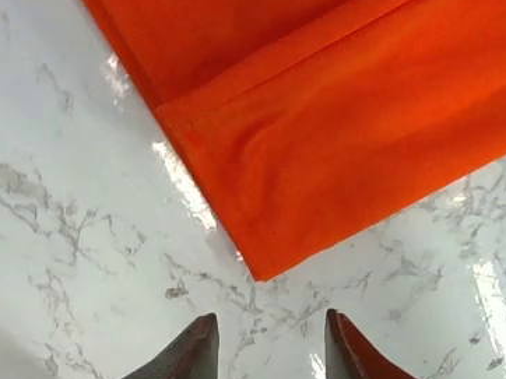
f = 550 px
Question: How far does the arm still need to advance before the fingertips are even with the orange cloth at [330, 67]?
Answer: approximately 10.3 cm

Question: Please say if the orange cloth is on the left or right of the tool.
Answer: right

